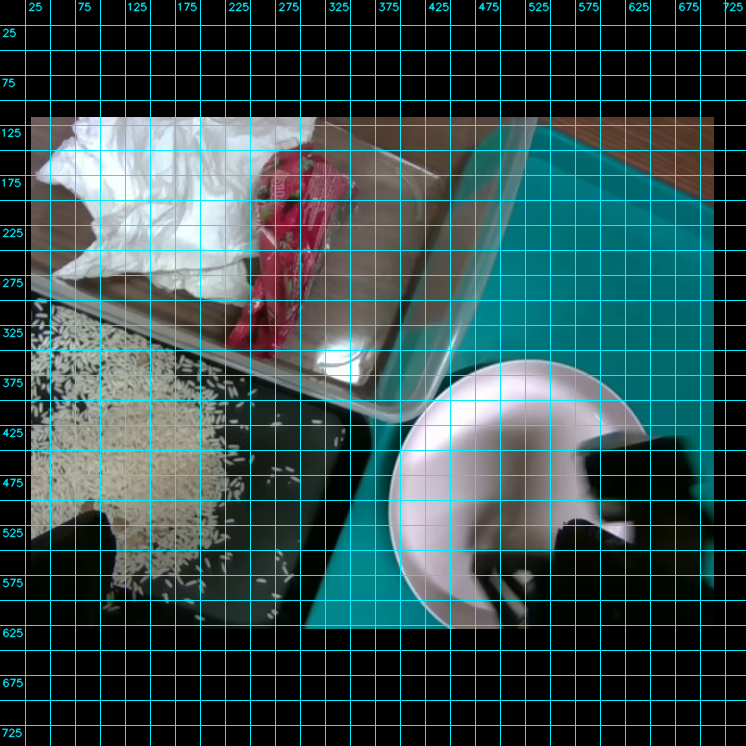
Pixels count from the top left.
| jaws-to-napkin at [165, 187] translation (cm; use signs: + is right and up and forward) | -9.6, +5.3, +20.7 |
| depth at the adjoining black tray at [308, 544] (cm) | 30.1 |
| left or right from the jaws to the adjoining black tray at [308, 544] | left |
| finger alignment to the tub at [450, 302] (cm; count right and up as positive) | +5.5, +0.5 |
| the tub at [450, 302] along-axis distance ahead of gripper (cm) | 14.5 |
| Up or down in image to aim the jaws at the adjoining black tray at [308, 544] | down |
